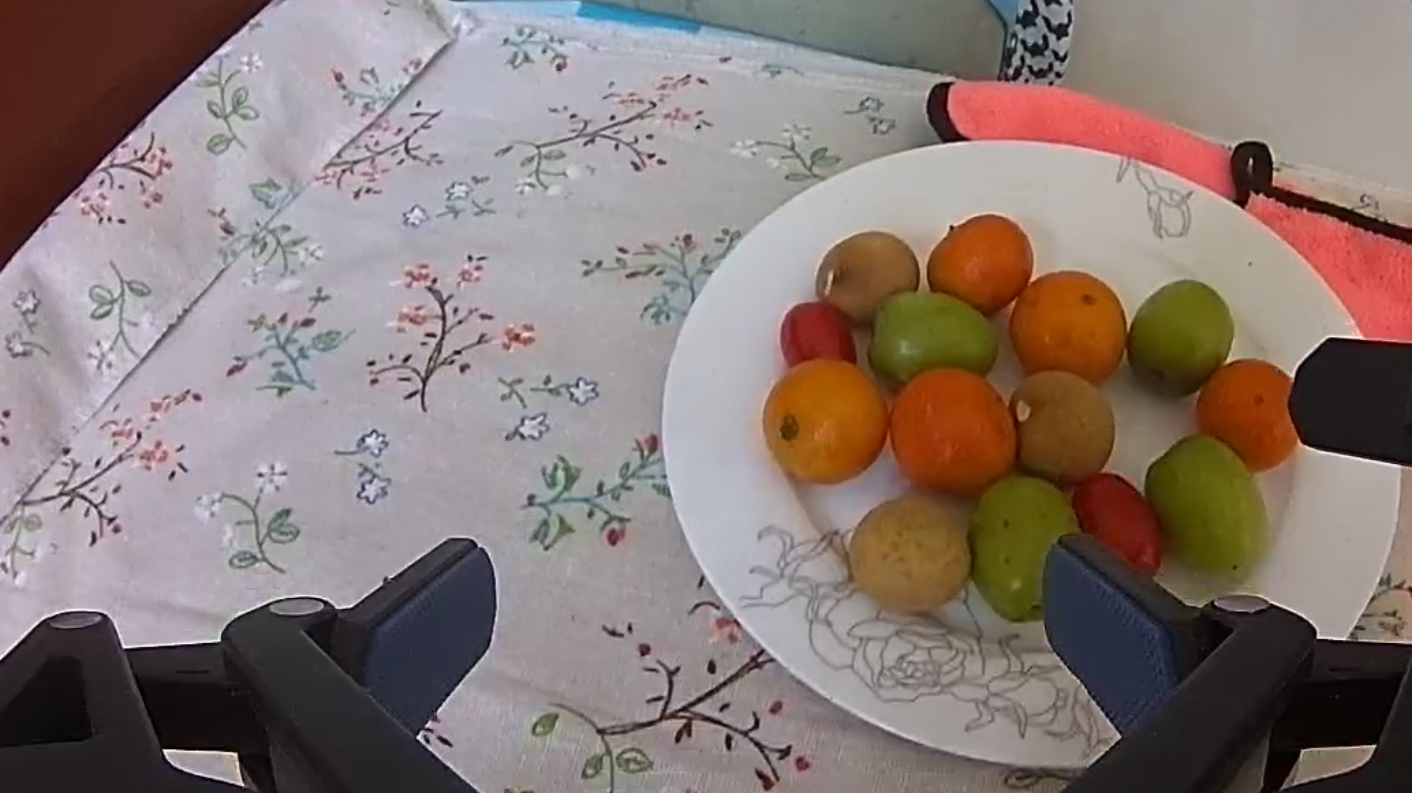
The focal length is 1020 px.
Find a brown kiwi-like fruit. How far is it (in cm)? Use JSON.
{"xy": [1061, 421], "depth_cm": 25.3}
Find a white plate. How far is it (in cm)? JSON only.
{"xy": [956, 679], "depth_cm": 22.5}
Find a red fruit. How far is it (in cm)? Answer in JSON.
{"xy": [1114, 507], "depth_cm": 24.0}
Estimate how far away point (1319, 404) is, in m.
0.160
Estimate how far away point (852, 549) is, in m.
0.238
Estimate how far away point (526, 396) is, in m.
0.294
